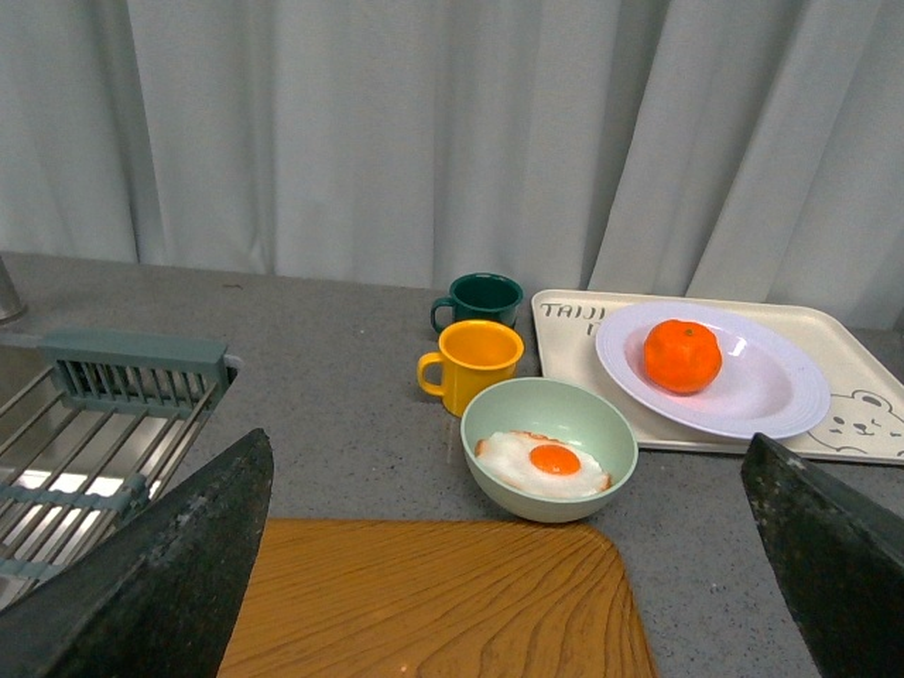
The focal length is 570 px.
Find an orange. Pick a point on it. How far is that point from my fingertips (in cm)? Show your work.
Where the fingertips would meet: at (508, 449), depth ≈ 10.2 cm
Orange: at (682, 356), depth ≈ 53.8 cm
Ahead = object depth - fingertip depth = 53.8 - 10.2 = 43.6 cm
Right of the fingertips ≈ 21.2 cm
Down from the fingertips ≈ -0.9 cm
Straight-line distance = sqrt(ahead^2 + right^2 + down^2) = sqrt(43.6^2 + 21.2^2 + (-0.9)^2) = 48.5 cm
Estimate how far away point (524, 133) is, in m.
0.614
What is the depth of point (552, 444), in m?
0.472
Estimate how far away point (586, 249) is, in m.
0.694
